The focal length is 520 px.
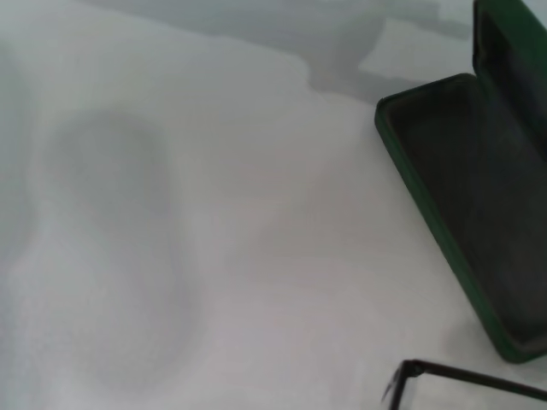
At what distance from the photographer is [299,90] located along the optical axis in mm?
341

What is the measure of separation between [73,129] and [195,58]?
94mm

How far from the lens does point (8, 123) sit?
0.337 meters

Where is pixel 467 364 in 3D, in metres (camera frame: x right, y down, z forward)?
(0.094, 0.078, 0.259)

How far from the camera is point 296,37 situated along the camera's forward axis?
0.364 m

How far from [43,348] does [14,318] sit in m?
0.025

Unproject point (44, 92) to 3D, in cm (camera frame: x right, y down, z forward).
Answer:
(-15.6, -7.6, 34.8)

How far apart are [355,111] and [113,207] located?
161mm

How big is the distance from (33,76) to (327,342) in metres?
0.263

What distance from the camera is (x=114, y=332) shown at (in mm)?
275

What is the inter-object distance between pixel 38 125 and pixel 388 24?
0.245m

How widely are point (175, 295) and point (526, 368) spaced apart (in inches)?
7.17

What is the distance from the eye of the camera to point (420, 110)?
0.994 ft

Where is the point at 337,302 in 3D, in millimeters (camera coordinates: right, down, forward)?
(31, 52, 278)

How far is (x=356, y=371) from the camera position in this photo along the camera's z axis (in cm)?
26.2

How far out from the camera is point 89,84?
350 mm

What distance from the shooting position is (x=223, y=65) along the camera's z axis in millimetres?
354

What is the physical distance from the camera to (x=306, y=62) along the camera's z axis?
1.158ft
